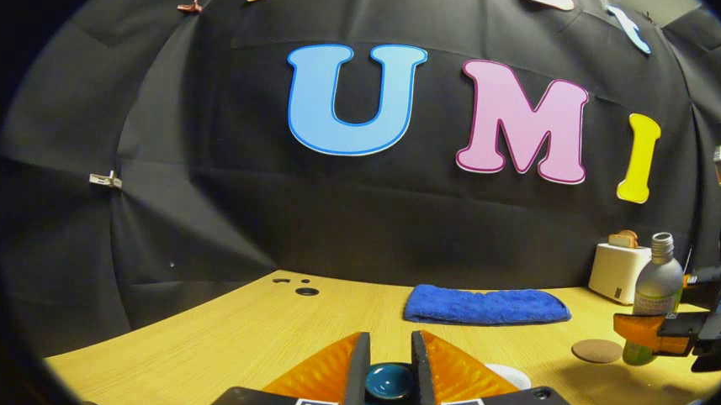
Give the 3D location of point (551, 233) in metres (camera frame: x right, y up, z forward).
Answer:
(0.505, -0.091, 0.595)

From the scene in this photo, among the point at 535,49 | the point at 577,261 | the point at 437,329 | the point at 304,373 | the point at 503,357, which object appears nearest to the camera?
the point at 304,373

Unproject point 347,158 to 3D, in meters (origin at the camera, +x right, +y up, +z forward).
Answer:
(-0.031, 0.116, 0.628)

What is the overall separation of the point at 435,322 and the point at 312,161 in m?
0.482

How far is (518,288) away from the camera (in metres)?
0.633

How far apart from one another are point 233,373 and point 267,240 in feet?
1.614

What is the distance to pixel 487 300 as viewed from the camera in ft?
1.744

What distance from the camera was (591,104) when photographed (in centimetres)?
52.1

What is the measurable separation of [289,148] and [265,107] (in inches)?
5.58

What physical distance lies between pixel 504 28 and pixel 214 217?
100.1 centimetres

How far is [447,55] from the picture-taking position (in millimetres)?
571

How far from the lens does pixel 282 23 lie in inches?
23.41

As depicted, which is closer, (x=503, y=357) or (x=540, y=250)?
(x=503, y=357)

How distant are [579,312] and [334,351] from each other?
0.654 meters

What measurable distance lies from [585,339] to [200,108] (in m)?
1.066

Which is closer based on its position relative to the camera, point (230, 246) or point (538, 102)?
point (538, 102)

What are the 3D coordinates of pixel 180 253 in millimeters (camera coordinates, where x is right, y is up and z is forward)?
(-482, -144, 594)

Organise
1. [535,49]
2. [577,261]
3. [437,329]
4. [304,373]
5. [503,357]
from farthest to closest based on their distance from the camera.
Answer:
1. [577,261]
2. [535,49]
3. [437,329]
4. [503,357]
5. [304,373]

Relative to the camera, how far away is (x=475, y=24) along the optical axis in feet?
1.815

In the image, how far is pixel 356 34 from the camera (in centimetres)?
58.8

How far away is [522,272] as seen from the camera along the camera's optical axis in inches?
24.52

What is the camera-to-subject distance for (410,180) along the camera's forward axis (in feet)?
2.046
